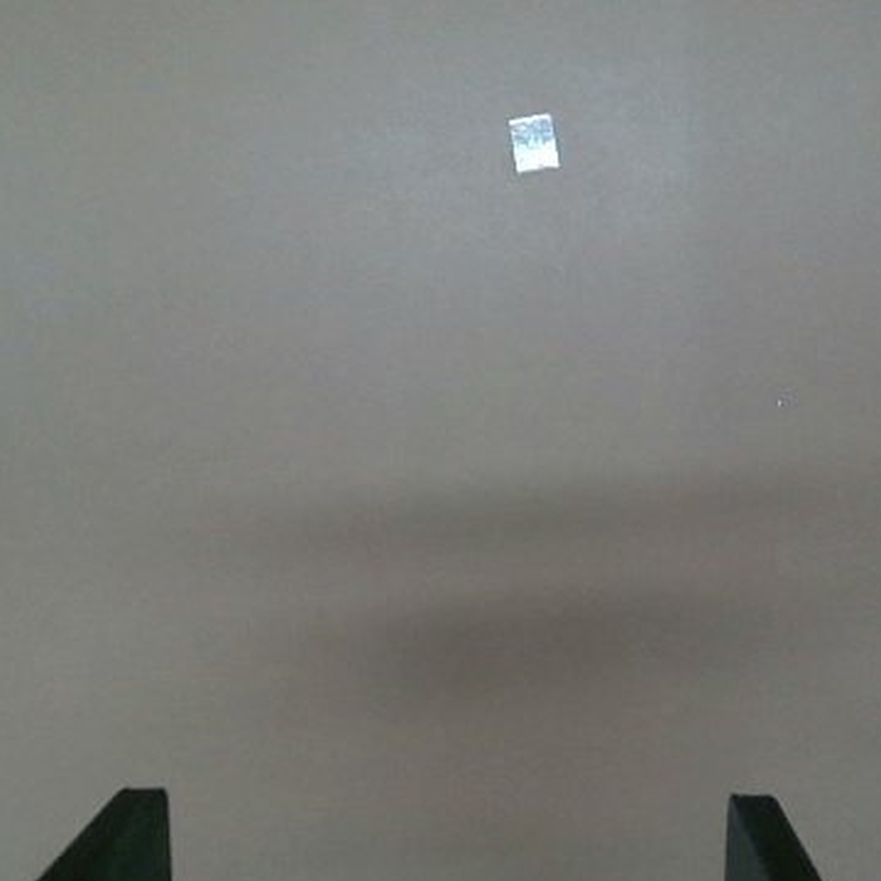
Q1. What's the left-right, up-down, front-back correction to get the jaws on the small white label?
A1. Shift 23 mm right, 208 mm up and 394 mm forward.

